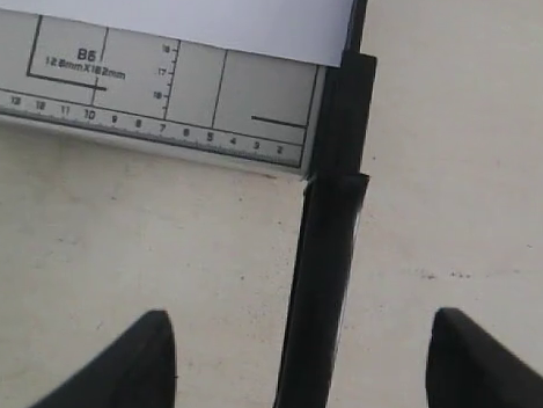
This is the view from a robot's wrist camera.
The range from the camera to the spot at pixel <125, 325> is 27.6cm.
Judging by eye, the spot at pixel <42, 272> is 27.7cm from the camera.
Of the spot at pixel <182, 126> and the handle at <318, 291>, the one in front from the camera's view is the handle at <318, 291>.
Relative to the camera, the spot at pixel <405, 227> sits at a depth of 27.9cm.
The distance between the lens and the spot at pixel <188, 16> is 24.4cm.
The distance between the lens and the spot at pixel <350, 281> is 27.7cm.
